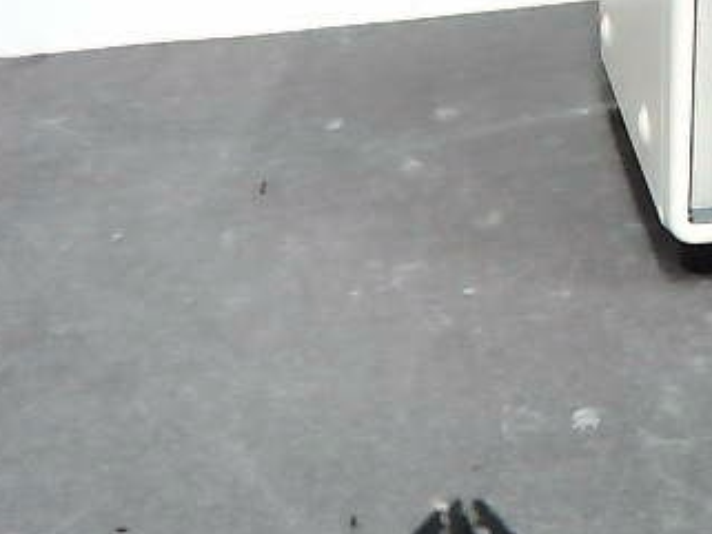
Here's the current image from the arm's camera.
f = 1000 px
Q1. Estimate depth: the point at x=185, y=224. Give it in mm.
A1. 505mm

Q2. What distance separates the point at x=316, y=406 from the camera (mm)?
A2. 357mm

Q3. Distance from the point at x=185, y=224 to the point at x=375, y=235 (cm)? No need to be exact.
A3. 10cm

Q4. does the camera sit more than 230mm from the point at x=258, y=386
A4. Yes

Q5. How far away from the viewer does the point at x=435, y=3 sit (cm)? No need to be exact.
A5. 75cm

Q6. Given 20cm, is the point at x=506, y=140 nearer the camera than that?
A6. No

